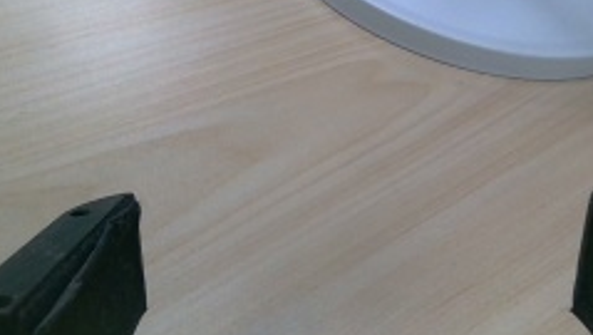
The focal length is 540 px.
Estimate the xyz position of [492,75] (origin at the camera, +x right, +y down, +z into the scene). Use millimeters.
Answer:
(84, -39, 230)

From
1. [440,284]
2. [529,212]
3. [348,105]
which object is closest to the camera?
[440,284]

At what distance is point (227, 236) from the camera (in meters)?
0.164

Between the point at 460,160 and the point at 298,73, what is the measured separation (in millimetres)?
71

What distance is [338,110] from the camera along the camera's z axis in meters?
0.205

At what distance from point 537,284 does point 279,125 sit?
0.102m

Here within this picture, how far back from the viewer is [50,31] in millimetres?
211

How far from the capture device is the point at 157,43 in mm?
215

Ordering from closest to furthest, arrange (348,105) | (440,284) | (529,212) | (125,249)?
(125,249) → (440,284) → (529,212) → (348,105)

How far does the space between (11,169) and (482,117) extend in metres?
0.170

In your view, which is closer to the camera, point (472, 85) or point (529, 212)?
point (529, 212)

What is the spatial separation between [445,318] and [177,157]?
9.9 centimetres

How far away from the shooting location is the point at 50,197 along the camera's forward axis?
165mm

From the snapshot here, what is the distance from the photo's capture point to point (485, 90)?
0.224m

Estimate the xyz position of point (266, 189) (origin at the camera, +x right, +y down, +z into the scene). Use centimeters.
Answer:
(-1.0, 0.7, 17.7)

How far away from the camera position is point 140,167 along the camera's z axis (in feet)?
0.578

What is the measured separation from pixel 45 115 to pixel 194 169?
0.055 m

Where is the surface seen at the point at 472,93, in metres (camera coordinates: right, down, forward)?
(0.073, -0.031, 0.222)

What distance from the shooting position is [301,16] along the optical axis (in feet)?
0.783

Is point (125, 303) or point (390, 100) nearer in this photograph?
point (125, 303)

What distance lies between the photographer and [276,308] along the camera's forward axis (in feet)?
0.496
